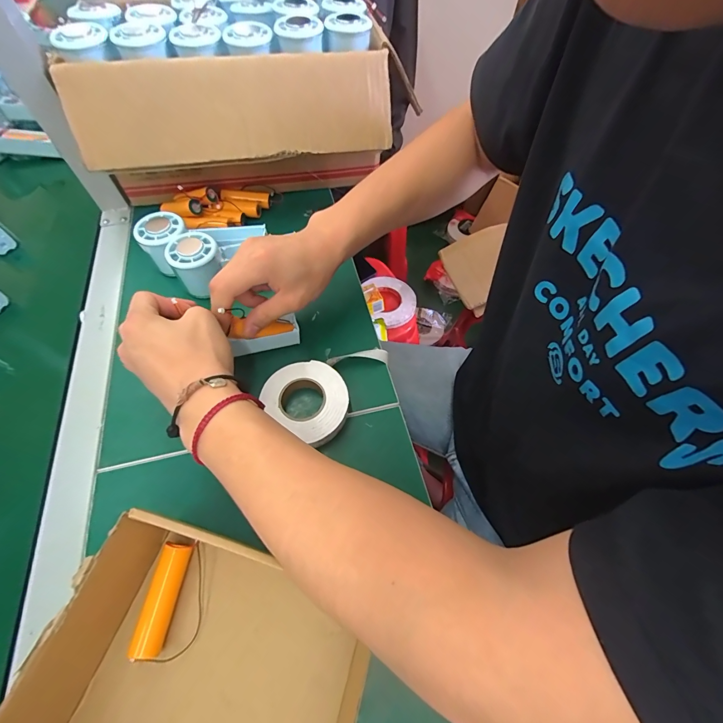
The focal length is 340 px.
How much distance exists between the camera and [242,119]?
40.0cm

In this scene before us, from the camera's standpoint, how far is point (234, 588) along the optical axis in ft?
0.92

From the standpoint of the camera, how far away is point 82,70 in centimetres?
37.4

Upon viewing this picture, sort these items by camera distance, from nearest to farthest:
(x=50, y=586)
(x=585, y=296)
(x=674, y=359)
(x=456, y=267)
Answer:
(x=674, y=359) < (x=585, y=296) < (x=50, y=586) < (x=456, y=267)

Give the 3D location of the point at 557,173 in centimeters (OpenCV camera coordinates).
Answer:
(14.6, -14.0, 25.8)

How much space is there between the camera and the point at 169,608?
0.26 meters

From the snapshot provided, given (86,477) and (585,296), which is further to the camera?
(86,477)

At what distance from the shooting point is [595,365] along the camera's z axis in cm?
22.1

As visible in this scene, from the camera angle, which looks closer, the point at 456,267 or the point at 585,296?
the point at 585,296

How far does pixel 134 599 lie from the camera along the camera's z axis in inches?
10.72

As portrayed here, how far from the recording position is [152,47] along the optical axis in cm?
38.3

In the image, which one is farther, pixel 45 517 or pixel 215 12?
pixel 215 12

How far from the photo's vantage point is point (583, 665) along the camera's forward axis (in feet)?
0.38

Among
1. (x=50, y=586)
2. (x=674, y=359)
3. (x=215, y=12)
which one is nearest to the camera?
(x=674, y=359)

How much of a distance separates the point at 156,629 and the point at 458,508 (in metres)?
0.40

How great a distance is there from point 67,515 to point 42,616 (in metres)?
0.07

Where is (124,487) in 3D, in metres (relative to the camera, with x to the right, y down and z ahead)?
(-0.218, 0.116, 0.318)

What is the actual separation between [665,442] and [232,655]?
326 mm

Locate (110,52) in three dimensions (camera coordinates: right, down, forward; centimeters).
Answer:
(-27.6, -34.0, 37.9)

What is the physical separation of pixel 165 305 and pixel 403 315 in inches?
22.04

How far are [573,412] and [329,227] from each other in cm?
27.7

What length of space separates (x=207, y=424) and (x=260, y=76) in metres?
0.40

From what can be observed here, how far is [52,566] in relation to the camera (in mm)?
287
